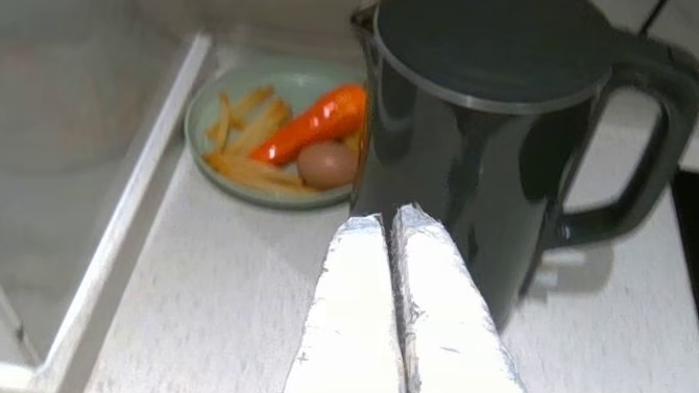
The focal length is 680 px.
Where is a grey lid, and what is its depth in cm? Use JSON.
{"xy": [495, 34], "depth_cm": 36.7}
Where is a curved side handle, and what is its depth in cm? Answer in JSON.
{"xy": [656, 68], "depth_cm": 36.2}
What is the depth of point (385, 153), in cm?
40.1
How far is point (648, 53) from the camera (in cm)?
36.3
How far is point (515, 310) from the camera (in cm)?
54.4
